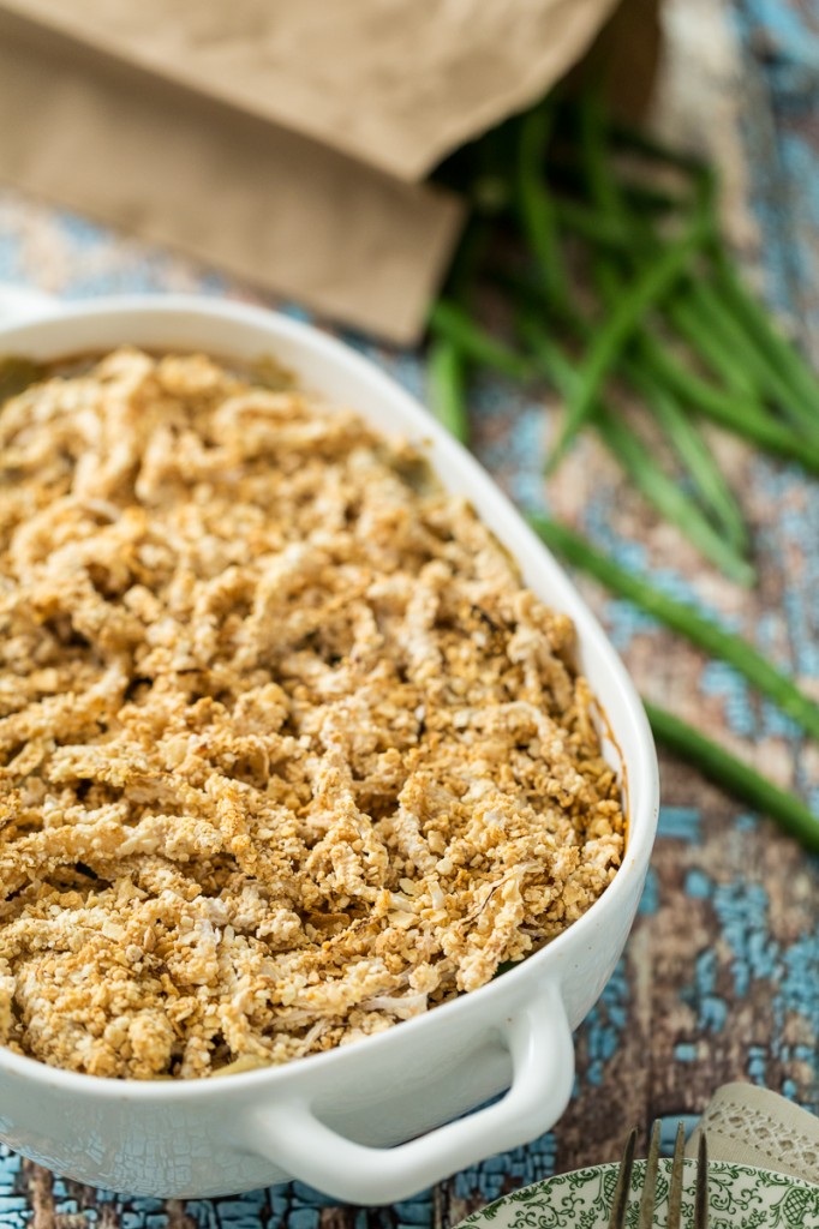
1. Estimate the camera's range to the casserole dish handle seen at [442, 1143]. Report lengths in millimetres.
about 556 millimetres
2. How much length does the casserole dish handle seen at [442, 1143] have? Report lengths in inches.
about 3.3 inches
